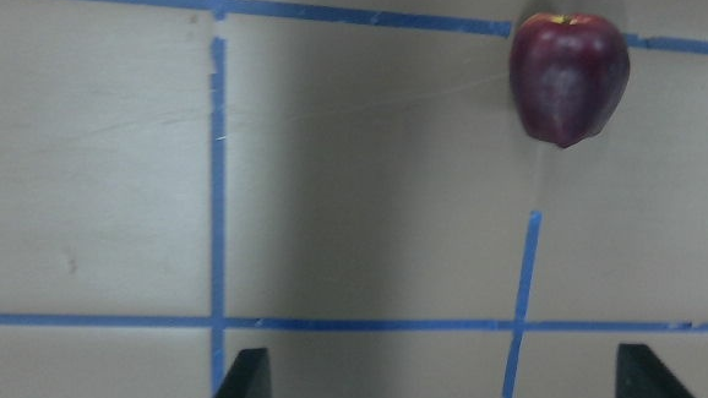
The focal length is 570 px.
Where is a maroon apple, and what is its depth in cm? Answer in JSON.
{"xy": [570, 59], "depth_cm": 34.6}
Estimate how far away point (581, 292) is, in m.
0.469
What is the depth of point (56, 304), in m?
0.418
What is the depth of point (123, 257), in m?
0.414
